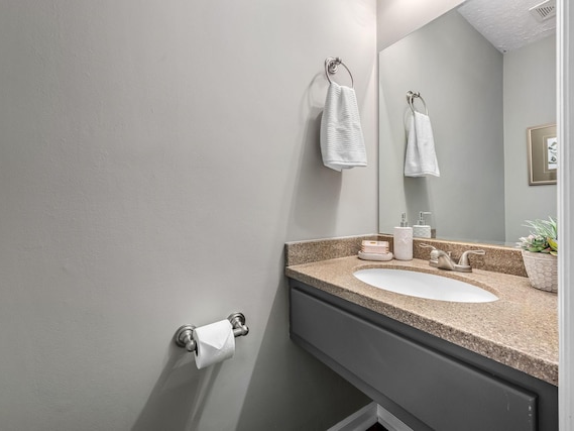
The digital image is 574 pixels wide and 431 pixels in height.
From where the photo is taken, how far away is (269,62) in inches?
41.7

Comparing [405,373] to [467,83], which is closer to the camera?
[405,373]

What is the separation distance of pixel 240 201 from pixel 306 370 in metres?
0.79

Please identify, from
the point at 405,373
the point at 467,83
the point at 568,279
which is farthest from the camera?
the point at 467,83

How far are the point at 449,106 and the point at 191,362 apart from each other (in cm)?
144

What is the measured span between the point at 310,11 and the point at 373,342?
1299 millimetres

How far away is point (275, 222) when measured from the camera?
3.57 feet

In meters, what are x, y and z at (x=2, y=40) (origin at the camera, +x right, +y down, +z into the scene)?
(-0.70, -0.43, 0.70)

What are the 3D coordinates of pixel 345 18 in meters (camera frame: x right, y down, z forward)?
(0.28, -0.93, 1.26)

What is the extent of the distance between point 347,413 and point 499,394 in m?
1.05

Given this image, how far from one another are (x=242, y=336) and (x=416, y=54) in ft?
4.77

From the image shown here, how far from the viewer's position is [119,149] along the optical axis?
2.69 feet

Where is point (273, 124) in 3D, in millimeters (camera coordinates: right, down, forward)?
(-49, -360, 1073)

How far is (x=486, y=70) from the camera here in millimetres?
1032

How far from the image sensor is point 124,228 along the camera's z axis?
83cm

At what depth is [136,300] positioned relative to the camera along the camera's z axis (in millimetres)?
852

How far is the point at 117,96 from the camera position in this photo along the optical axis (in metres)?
0.82

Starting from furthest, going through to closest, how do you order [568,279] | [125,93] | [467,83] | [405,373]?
[467,83] > [125,93] > [405,373] > [568,279]

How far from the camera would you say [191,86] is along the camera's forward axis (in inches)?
36.2

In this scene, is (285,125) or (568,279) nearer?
(568,279)

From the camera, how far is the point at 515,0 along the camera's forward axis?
919 mm

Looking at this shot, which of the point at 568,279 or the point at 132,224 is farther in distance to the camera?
the point at 132,224

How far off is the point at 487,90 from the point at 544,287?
755 millimetres
